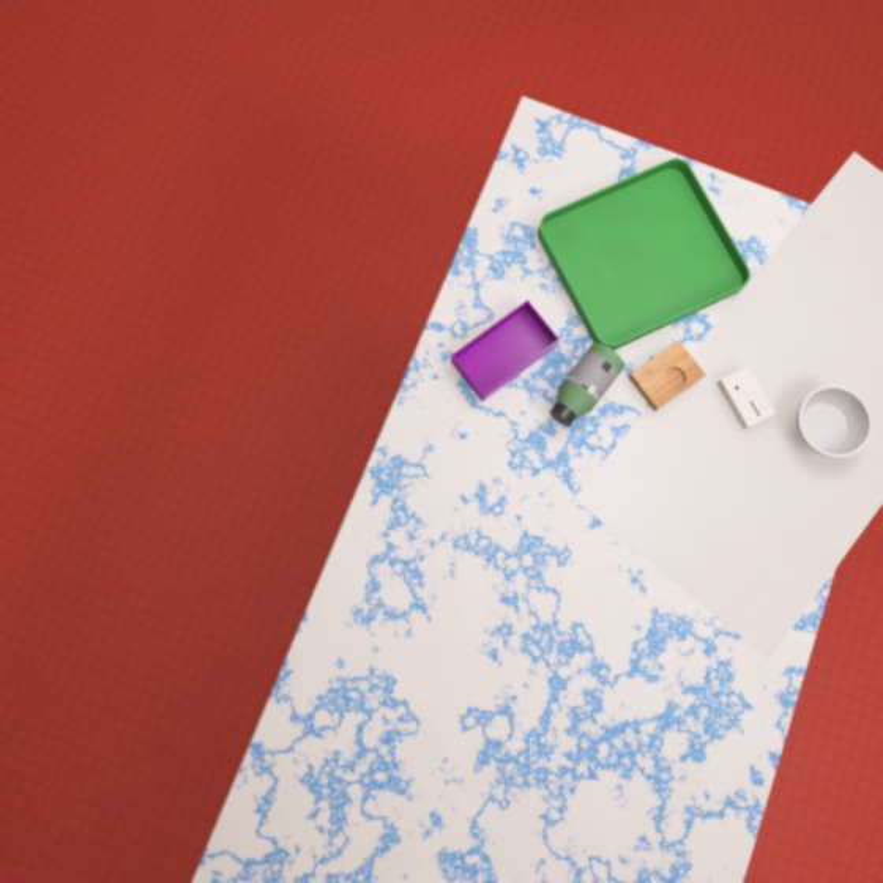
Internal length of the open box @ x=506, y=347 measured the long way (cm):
11.2
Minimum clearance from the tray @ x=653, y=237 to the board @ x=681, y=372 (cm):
2.4
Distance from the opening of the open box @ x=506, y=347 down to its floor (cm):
2.6
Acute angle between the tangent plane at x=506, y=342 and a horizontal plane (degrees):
0
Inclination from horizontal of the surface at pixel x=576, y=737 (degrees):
0
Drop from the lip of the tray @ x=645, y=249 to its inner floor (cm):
2.1
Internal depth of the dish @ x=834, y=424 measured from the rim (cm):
2.8
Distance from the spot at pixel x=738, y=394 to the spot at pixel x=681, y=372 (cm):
7.1
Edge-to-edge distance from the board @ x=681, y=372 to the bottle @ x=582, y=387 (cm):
1.1
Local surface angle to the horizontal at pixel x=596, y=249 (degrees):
0
